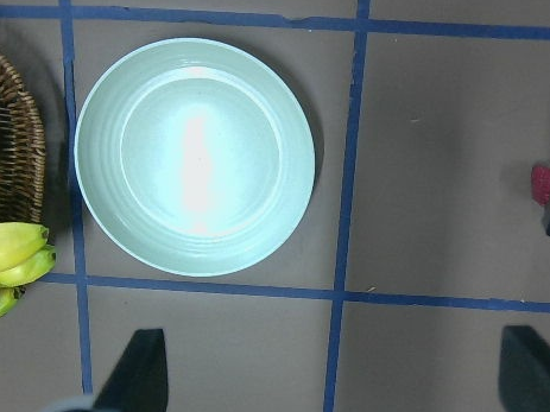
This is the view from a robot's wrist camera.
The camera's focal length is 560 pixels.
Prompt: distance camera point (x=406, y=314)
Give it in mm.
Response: I'd estimate 512 millimetres.

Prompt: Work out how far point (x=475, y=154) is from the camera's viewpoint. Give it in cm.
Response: Somewhere near 46.4 centimetres.

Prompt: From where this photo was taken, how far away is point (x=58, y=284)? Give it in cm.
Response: Estimated at 52.7 centimetres.

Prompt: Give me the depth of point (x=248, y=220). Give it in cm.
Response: 48.4 centimetres, roughly.

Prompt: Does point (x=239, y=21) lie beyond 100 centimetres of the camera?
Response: No.

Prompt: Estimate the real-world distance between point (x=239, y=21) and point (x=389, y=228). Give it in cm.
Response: Estimated: 21.5 centimetres.

